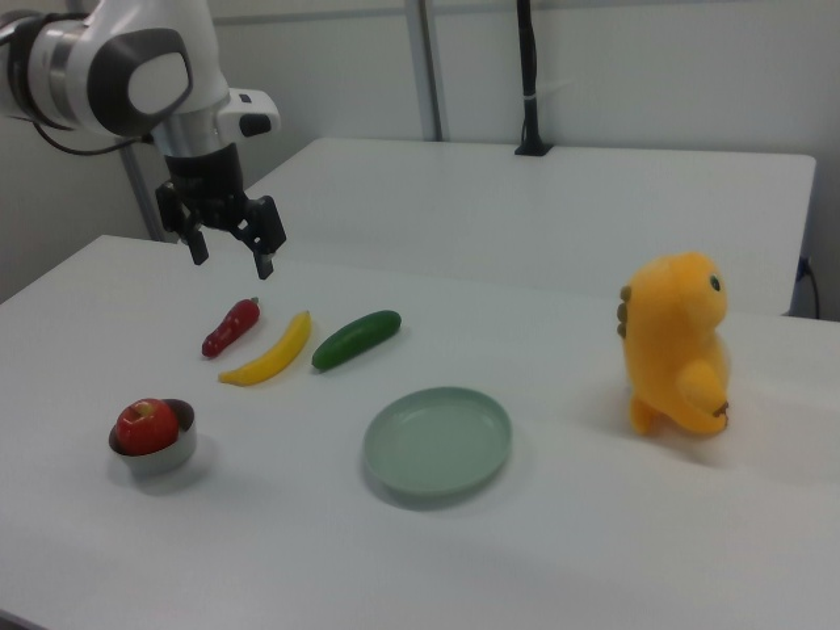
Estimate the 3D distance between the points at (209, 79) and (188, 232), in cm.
20.7
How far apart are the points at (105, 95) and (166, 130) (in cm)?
11.8
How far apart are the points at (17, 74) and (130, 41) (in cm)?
11.0
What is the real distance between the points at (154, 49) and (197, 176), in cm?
16.0
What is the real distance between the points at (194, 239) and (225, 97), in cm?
20.1
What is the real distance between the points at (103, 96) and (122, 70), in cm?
2.8
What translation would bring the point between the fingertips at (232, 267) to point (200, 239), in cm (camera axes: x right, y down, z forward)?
-3.9, -3.3, 0.1
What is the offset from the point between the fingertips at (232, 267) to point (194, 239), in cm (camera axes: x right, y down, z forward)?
-4.3, -3.2, -0.8
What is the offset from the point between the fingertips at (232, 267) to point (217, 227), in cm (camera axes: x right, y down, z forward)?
-0.6, -4.2, -4.9
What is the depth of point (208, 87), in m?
0.786
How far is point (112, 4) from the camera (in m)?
0.700
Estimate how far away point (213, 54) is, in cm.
77.9
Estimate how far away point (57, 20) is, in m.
0.721
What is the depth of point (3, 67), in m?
0.708
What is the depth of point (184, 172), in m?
0.833
